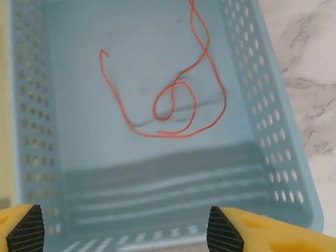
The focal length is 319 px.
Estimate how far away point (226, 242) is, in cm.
7.8
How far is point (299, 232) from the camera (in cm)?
7.2
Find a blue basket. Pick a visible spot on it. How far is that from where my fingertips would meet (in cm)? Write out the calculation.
Where the fingertips would meet: pixel (125, 219), depth ≈ 9.3 cm
Blue basket: pixel (27, 105), depth ≈ 28.1 cm
Forward = object depth - fingertip depth = 28.1 - 9.3 = 18.8 cm
Right of the fingertips ≈ -8.6 cm
Down from the fingertips ≈ -3.0 cm
Straight-line distance = sqrt(forward^2 + right^2 + down^2) = sqrt(18.8^2 + (-8.6)^2 + (-3.0)^2) = 20.9 cm
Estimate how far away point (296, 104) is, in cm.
30.3
